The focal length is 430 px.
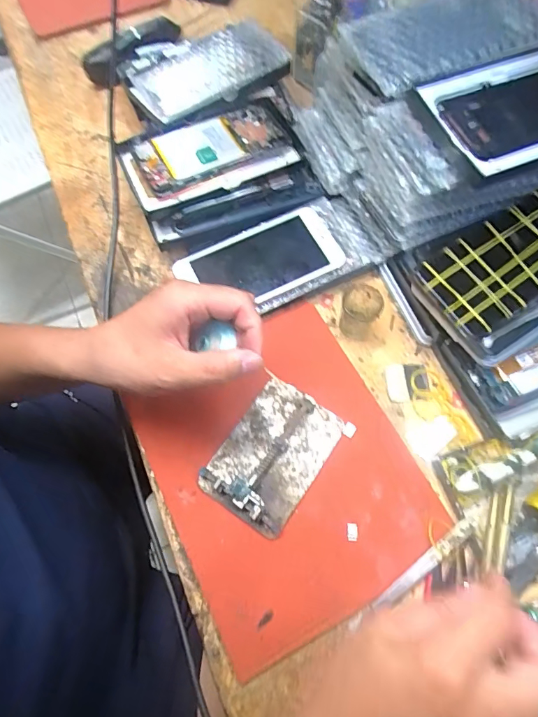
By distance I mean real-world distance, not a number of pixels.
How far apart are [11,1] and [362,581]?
0.83 metres

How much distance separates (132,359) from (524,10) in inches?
16.46

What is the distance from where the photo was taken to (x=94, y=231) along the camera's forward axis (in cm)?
46.6

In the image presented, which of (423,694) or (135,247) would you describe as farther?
(135,247)

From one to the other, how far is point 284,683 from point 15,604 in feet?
0.64

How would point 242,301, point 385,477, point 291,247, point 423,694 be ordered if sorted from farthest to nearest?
point 291,247, point 385,477, point 242,301, point 423,694

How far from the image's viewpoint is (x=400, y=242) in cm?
39.9

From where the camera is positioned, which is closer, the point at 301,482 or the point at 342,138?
the point at 301,482

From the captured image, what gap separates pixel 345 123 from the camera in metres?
0.42

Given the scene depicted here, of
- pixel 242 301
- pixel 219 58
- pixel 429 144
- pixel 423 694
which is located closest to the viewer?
pixel 423 694

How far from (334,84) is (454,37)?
11.5 cm

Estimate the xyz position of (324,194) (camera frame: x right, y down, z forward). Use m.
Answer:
(0.059, -0.174, 0.460)

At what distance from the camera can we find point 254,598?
33.3 cm

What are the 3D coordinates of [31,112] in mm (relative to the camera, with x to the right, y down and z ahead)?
(-286, -297, 523)

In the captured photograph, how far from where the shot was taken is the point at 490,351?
1.153 ft

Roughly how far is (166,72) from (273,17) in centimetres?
25.6

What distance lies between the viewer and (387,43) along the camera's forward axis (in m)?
0.35

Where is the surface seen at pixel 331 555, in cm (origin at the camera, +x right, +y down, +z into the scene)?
(5.0, 15.7, 34.6)

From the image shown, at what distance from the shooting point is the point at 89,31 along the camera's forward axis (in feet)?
1.88

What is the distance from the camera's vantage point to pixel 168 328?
0.29 m

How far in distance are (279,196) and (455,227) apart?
179 mm

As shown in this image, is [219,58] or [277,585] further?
[219,58]

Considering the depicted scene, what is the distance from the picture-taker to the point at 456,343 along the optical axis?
0.38 m
